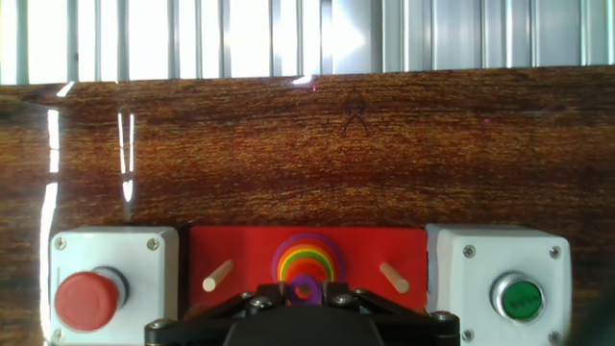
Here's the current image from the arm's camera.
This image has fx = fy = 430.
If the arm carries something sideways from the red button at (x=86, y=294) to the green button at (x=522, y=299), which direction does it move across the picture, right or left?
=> right
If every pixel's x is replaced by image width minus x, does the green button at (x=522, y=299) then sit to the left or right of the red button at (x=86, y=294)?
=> left
